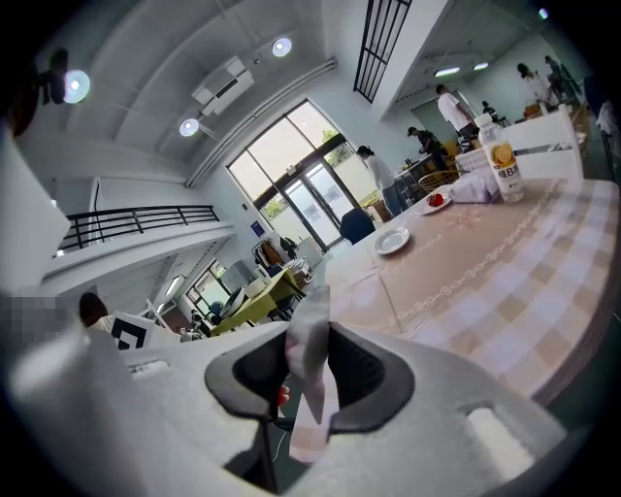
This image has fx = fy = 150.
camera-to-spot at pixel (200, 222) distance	3.59 metres
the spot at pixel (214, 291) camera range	4.81 metres
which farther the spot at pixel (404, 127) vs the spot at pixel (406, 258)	the spot at pixel (404, 127)
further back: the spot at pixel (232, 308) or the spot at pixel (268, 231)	the spot at pixel (268, 231)
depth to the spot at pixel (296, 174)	3.97 metres
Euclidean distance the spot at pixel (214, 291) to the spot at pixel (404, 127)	8.26 metres
